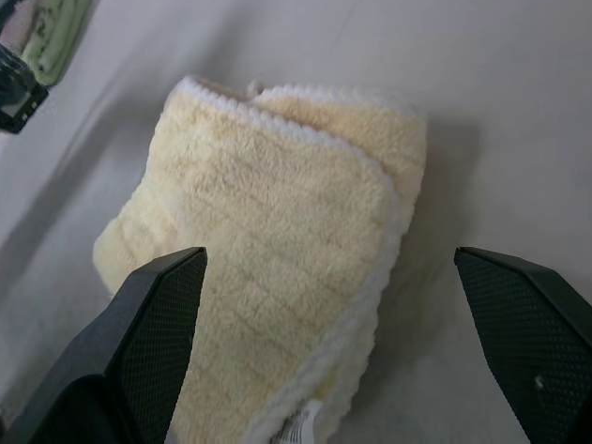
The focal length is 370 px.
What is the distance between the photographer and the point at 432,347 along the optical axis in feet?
0.38

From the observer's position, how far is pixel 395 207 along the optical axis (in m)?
0.12

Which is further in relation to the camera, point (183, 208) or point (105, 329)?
point (183, 208)

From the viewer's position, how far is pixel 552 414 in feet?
0.21

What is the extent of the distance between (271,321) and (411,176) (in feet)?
0.22

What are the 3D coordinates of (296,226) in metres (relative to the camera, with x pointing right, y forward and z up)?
(0.000, 0.129, -0.002)

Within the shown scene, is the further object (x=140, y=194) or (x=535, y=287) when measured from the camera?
(x=140, y=194)

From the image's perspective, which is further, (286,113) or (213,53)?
(213,53)

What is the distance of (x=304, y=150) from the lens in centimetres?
14.0

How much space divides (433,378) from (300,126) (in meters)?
0.10

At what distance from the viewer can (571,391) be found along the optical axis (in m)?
0.06

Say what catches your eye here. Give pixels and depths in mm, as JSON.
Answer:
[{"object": "towel", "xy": [270, 250], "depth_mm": 131}]

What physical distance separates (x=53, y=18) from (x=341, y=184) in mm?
512

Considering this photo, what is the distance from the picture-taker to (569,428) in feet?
0.20

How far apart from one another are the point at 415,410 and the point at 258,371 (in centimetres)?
5.0

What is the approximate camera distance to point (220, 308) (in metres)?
0.13

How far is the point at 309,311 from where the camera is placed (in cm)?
11.6

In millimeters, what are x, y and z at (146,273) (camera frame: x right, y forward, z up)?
(-30, 75, -11)
